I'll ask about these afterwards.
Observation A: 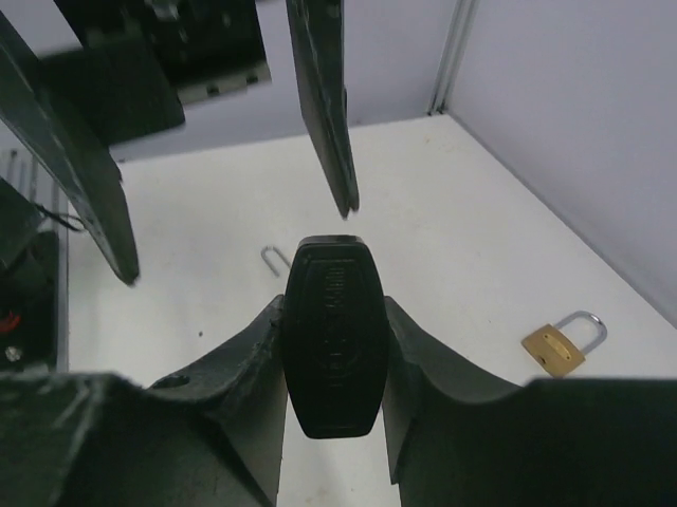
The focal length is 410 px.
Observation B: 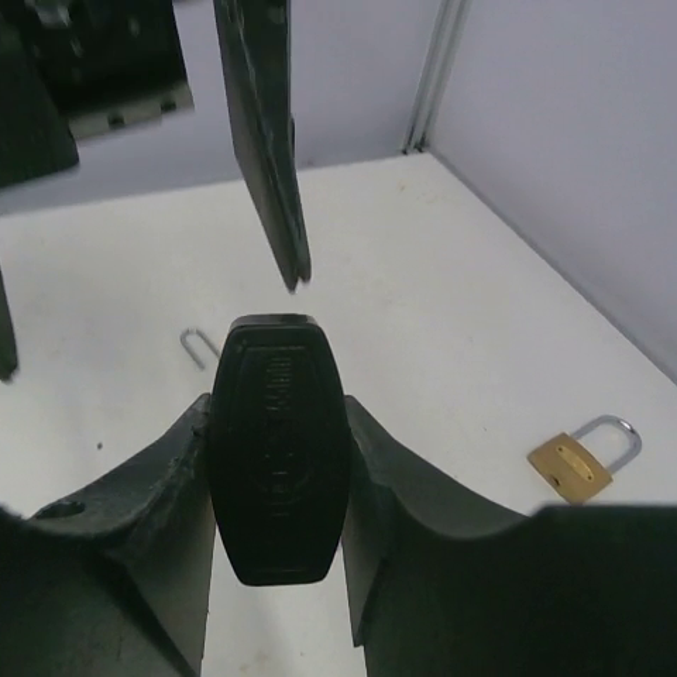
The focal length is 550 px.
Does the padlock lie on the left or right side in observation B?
Right.

